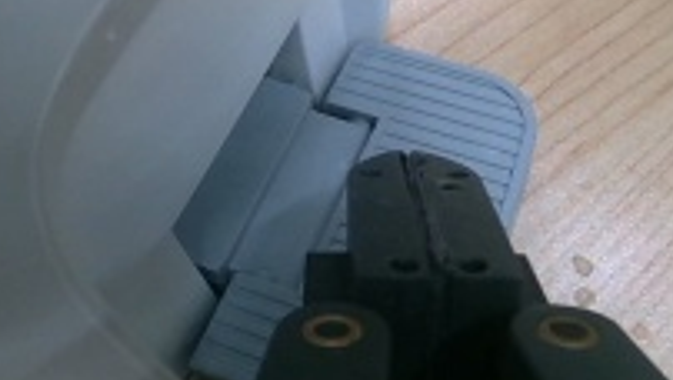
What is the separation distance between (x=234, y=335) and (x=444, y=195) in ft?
0.105

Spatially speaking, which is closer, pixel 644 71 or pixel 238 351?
pixel 238 351

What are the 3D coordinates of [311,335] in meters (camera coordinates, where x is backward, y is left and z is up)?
(-0.070, 0.002, -0.014)

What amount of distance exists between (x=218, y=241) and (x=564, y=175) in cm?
6.4

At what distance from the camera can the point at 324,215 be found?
102 mm

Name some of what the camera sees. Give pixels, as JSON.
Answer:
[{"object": "grey pedal", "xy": [444, 111]}]

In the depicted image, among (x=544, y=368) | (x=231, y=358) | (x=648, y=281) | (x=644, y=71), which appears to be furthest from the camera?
(x=644, y=71)

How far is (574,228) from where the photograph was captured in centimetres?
12.6

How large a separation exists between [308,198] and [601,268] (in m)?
0.052

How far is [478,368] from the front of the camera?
78 mm

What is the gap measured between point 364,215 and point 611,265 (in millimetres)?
56

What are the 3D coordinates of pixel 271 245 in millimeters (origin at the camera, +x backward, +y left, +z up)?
(-104, 9, -8)

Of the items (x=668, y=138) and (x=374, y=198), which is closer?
(x=374, y=198)

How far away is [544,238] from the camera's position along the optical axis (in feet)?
0.413

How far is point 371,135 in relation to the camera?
0.124 meters

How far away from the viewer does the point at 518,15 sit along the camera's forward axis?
15.3cm

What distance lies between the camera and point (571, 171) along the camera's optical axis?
0.433 ft

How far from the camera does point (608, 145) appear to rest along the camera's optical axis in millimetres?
134
